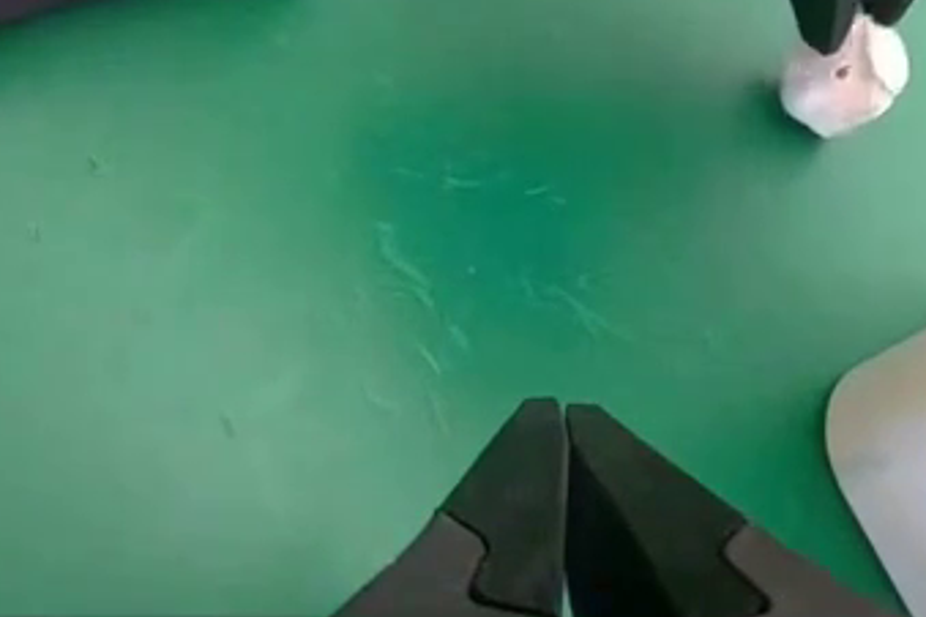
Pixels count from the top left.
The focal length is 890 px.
width of the bulb @ [842, 80] in scene:
2.3 centimetres
the bulb @ [842, 80] camera distance:
24.3 centimetres
length (the bulb @ [842, 80]):
3.5 centimetres
